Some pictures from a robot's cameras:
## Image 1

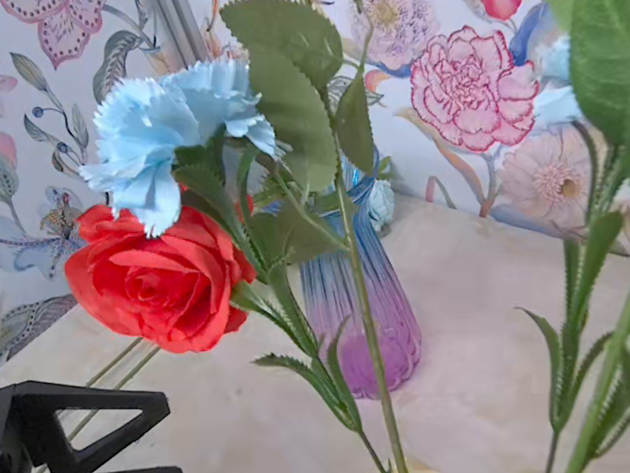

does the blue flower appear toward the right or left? Left.
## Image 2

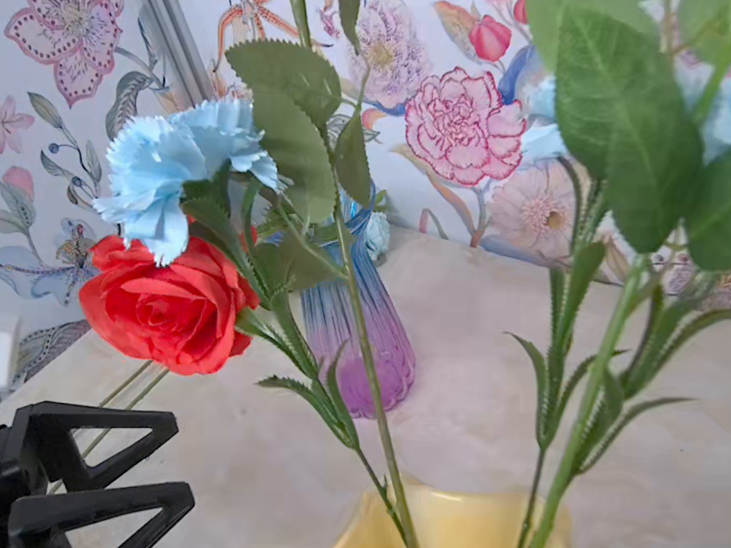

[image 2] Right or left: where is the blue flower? Left.
